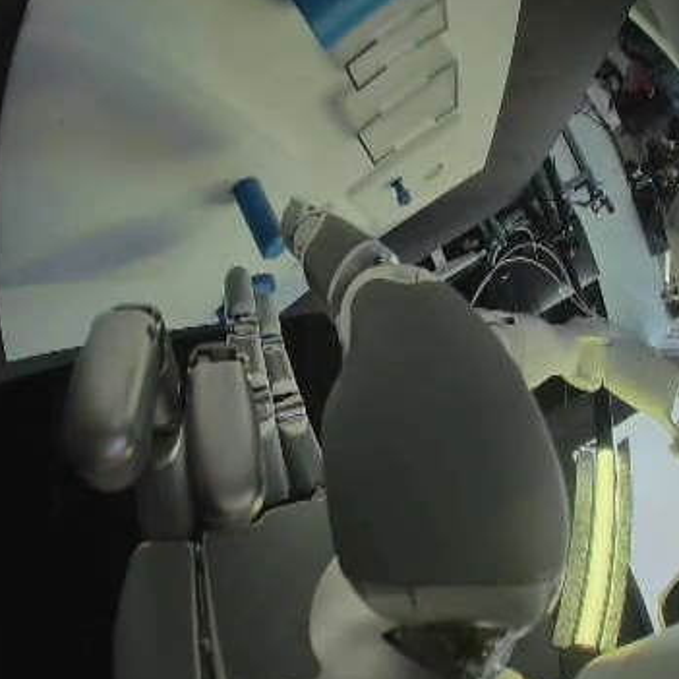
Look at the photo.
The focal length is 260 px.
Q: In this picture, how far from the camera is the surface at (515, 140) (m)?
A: 0.265
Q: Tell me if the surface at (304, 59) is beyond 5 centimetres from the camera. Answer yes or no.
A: yes
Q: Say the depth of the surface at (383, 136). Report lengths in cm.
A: 14.3
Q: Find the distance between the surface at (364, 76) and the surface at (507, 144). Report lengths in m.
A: 0.285
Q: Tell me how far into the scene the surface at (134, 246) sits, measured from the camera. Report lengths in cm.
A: 13.2
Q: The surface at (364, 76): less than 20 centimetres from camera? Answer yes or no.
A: yes
